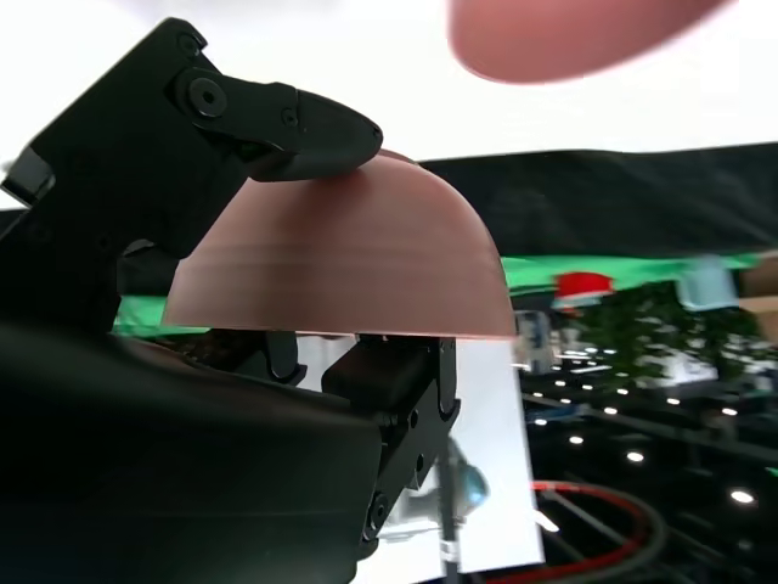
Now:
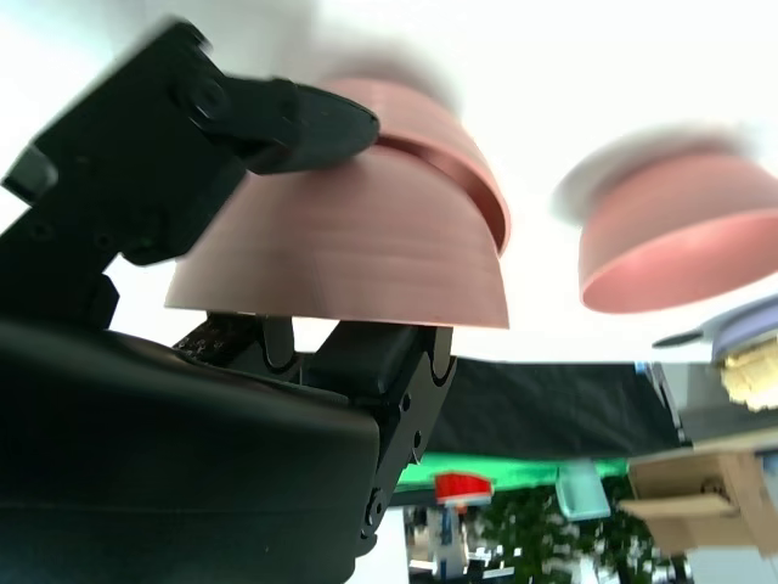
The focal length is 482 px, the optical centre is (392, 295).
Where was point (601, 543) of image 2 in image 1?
[698, 340]
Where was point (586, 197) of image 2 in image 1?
out of view
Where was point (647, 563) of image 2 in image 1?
[745, 357]
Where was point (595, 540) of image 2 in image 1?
[691, 338]
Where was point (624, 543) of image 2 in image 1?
[719, 339]
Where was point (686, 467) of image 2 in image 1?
out of view
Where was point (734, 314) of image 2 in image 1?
out of view
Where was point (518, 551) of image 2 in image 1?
[611, 350]
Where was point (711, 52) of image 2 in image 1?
out of view
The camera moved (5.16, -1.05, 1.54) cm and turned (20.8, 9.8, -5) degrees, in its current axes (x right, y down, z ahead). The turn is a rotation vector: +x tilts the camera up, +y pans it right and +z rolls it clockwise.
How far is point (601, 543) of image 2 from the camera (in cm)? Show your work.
Match in image 1: (698, 340)
Lens distortion: small
Corrected for the turn = (698, 340) rotated by (-20.8, -9.8, 5) degrees = (606, 543)
Disparity in x = 606 - 601 = 5 px, too small to triangulate
Estimated depth ≈ 350.2 cm
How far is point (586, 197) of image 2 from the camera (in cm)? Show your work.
Match in image 1: out of view, so can't triangulate
Estimated depth ≈ 31.3 cm
